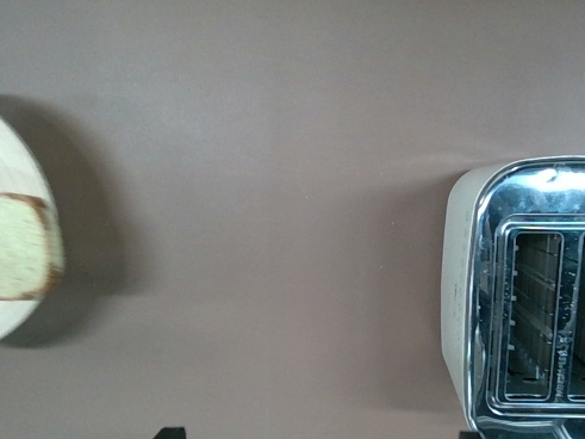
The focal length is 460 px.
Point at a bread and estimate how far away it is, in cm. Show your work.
Pixel: (16, 232)
Edge pixels: (17, 195), (17, 300)
Apparent size = 300 - 195 = 105 px
Real size ≈ 12.3 cm
Distance = focal length · real size / apparent size = 460 · 12.3 / 105 = 53.9 cm
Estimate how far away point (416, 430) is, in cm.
58.8
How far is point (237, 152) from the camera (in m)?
0.53
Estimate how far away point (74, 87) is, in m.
0.53
